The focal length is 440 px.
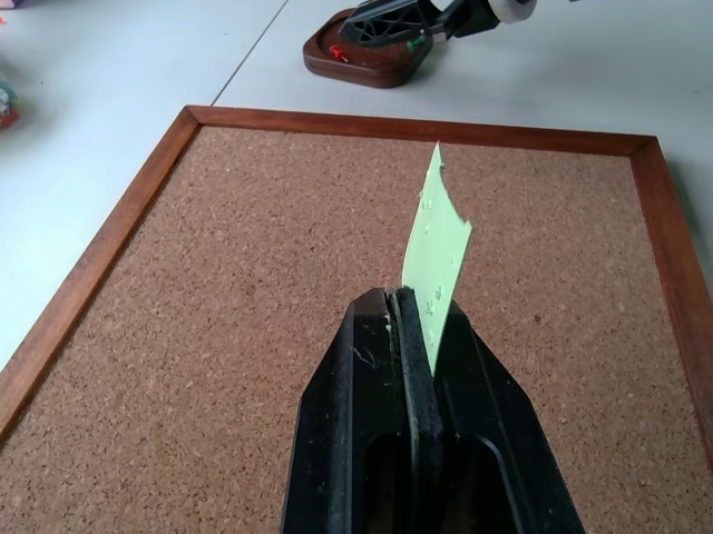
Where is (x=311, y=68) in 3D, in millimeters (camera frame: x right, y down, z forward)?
(-35, -153, 334)

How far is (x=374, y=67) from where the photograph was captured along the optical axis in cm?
31.3

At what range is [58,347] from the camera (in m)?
0.191

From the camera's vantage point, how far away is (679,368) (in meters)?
0.171

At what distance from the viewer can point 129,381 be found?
18.1cm

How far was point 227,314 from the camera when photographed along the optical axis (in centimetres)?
19.8

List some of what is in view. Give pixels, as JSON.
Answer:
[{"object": "green note", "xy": [438, 250]}]

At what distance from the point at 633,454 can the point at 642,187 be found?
14.1cm

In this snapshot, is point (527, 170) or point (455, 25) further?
point (455, 25)

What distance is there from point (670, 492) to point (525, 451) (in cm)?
13.2

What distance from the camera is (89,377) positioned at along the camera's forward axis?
0.600 ft

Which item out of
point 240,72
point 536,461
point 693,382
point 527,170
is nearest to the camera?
point 536,461

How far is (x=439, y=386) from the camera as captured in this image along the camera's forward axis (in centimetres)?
6.4

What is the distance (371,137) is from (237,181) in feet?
0.278

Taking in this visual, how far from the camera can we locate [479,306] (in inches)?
7.59

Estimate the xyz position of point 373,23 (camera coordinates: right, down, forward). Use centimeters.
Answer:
(1.1, -17.2, 30.5)

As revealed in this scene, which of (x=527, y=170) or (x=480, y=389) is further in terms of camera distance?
(x=527, y=170)

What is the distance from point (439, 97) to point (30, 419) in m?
0.288
